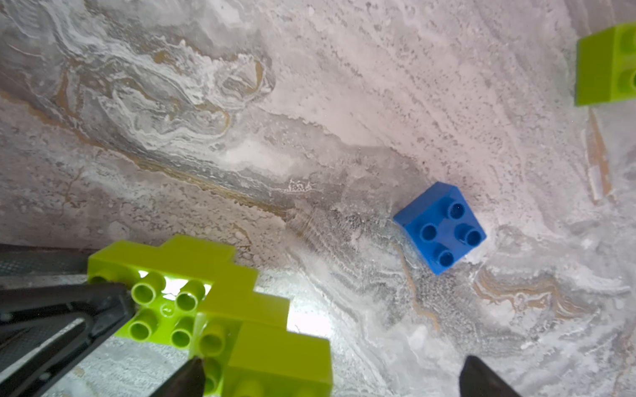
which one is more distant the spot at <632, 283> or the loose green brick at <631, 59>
The spot at <632, 283>
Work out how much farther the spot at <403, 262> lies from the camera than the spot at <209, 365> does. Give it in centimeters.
~6.4 cm
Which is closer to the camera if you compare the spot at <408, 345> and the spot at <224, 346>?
The spot at <224, 346>
